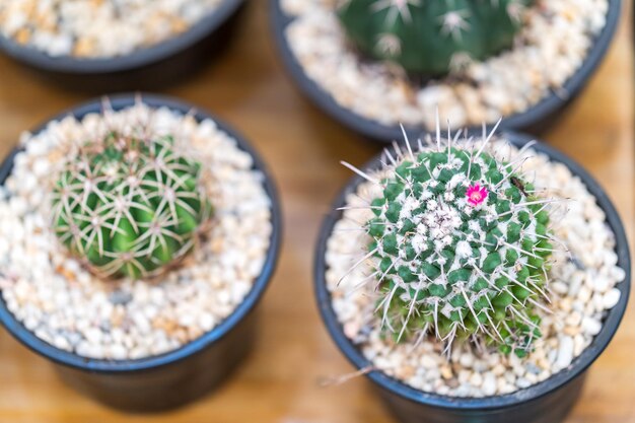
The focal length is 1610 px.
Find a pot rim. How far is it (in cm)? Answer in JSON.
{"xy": [493, 400], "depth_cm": 46.4}
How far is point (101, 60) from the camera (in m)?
0.559
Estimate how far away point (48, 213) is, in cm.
50.8
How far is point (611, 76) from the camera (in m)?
0.584
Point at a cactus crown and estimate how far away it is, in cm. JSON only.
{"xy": [460, 249], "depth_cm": 42.9}
